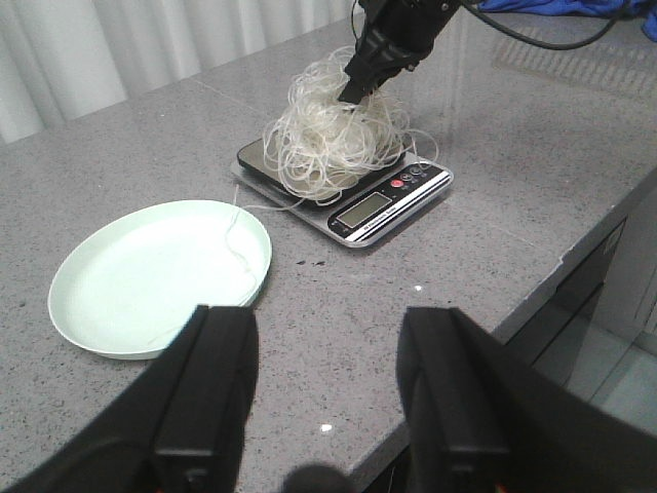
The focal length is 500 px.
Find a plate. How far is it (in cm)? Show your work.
Location: (126, 290)
Endpoints: (59, 331), (256, 220)
Apparent span = √((256 - 59)² + (331 - 220)²) = 226 px
Physical span ≈ 17.9 cm
Distance = focal length · physical span / apparent span = 500 · 17.9 / 226 = 39.6 cm
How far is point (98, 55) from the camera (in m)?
0.72
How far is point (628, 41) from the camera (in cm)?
77.1
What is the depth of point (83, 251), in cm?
45.5
